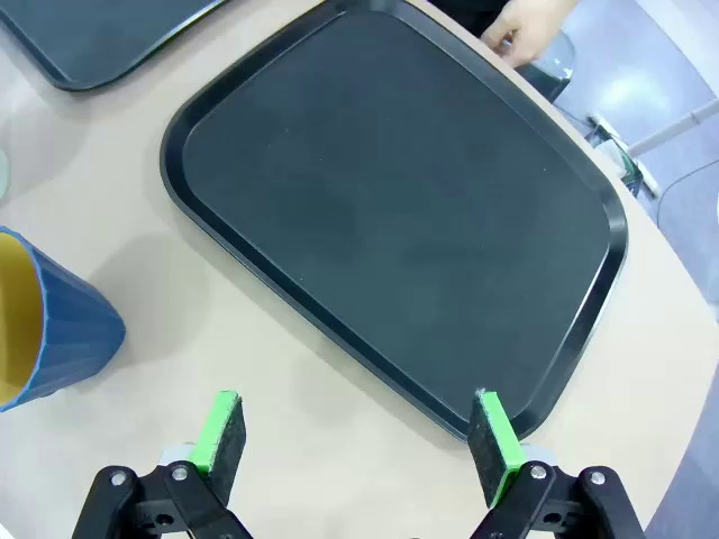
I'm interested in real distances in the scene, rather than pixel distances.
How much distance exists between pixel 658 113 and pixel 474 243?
218.3cm

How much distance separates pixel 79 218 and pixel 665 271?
535 mm

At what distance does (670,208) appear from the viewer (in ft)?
5.07

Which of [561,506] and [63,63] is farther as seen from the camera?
[63,63]

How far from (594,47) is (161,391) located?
7.424ft

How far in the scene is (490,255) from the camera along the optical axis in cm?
29.2

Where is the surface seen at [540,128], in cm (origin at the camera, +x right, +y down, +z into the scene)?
(16.2, -13.6, 32.1)

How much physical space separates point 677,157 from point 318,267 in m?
2.29

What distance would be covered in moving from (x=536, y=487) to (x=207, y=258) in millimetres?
231

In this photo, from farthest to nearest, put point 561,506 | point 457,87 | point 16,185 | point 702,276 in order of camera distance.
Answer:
point 702,276
point 457,87
point 16,185
point 561,506

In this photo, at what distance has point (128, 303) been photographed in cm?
23.7

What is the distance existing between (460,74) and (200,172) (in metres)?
0.23

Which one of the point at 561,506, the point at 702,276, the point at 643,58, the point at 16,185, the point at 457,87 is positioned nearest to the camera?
the point at 561,506

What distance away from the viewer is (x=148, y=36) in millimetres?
261

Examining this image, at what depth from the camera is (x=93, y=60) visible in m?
0.25

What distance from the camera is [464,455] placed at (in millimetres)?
270

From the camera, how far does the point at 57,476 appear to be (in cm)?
20.6

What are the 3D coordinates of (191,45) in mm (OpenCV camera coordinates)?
(-137, -191, 271)

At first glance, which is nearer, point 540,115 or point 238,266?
point 238,266

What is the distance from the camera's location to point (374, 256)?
27.3 cm

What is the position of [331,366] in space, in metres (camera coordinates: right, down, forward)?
(-0.018, 0.056, 0.260)

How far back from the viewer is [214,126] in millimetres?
263

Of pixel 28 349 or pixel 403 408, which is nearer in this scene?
pixel 28 349
